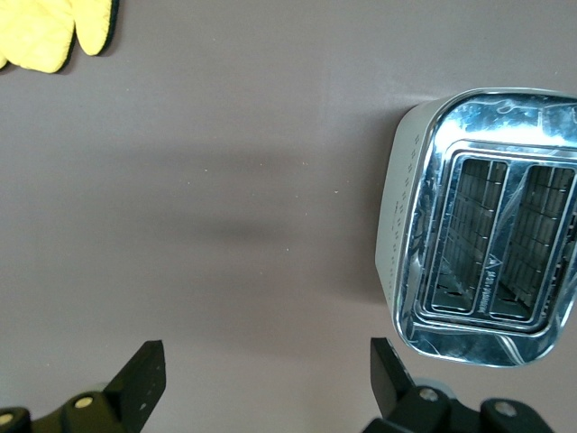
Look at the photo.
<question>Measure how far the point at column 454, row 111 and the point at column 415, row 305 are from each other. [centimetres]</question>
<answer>Around 17.3 centimetres, point to point.</answer>
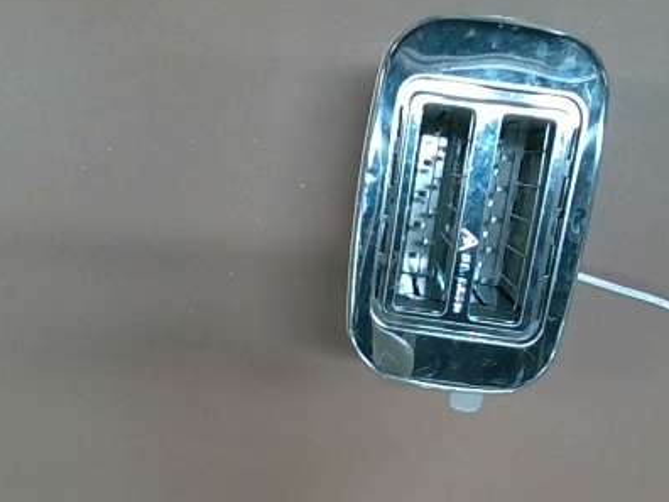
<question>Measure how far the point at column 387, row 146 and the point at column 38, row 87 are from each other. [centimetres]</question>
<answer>Around 37.9 centimetres, point to point.</answer>
